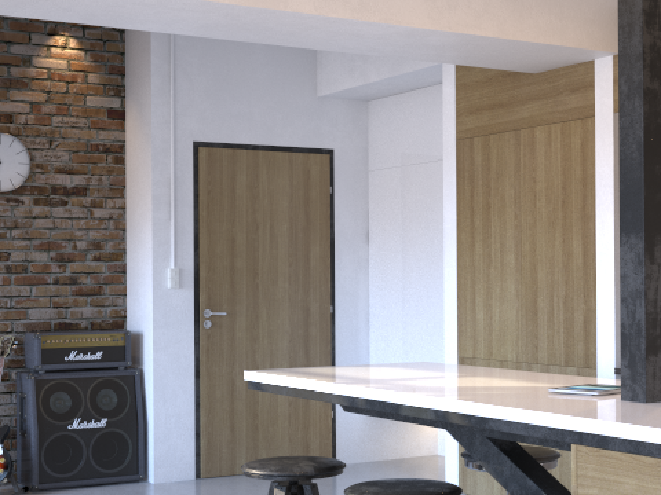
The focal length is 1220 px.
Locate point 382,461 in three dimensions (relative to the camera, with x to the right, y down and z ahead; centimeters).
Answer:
(36, 147, 833)

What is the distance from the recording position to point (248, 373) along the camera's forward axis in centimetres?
461

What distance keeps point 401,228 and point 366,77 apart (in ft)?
3.39

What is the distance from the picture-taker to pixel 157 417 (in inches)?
299

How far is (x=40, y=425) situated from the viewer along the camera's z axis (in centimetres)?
736

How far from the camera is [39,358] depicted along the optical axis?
741cm

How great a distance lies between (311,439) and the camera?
26.6 feet

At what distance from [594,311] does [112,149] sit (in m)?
3.71

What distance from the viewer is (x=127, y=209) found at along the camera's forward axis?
8008mm

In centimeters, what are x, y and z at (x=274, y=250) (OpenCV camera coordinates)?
(-36, 2, 801)

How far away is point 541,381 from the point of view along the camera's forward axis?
13.1 feet

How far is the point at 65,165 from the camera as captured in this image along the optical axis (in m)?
7.85

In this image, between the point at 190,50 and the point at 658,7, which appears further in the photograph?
the point at 190,50

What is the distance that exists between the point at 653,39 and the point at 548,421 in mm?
1094

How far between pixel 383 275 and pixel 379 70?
1.45 meters

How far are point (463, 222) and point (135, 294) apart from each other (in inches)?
96.3

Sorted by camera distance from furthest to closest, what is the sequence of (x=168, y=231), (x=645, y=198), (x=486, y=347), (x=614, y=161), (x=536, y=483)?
(x=168, y=231), (x=486, y=347), (x=614, y=161), (x=536, y=483), (x=645, y=198)

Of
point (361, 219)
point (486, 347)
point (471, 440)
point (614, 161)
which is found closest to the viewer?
point (471, 440)

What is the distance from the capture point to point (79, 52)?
26.0 ft

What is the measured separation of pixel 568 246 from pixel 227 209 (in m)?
2.80

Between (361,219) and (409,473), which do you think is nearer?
(409,473)

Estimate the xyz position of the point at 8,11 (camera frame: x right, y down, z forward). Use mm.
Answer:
(-1183, -872, 4631)

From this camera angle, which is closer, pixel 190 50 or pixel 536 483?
pixel 536 483
